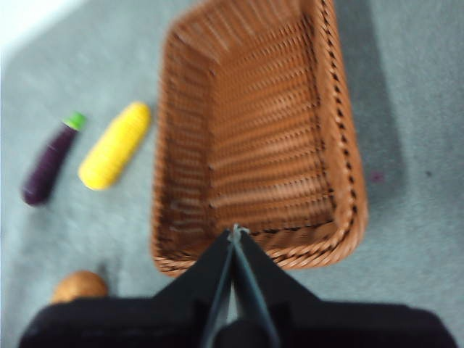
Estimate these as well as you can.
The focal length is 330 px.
Hey, are your fingertips off to the left of the yellow corn cob? Answer yes or no. No
With the gripper heading straight on, would it pass within 20 mm of the basket at 258,154? Answer yes or no. No
